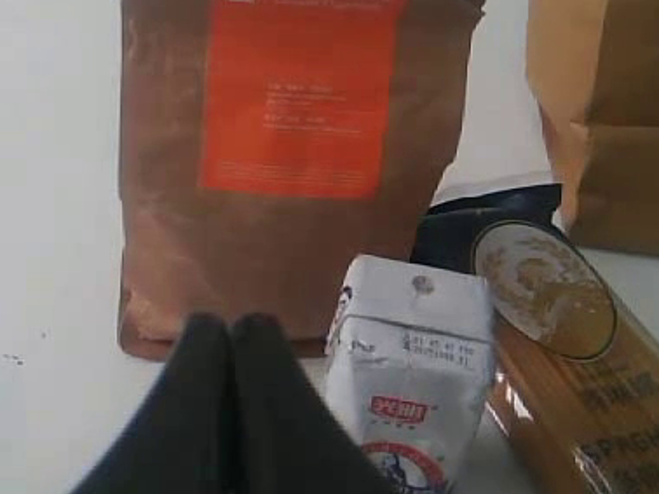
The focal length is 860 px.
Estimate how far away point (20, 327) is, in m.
0.38
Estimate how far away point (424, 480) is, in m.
0.28
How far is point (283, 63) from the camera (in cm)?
29.8
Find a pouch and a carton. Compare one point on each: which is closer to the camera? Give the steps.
Pouch: at (292, 152), depth ≈ 30.8 cm
Carton: at (408, 379), depth ≈ 25.2 cm
Compare the depths: 25.2 < 30.8
Answer: carton
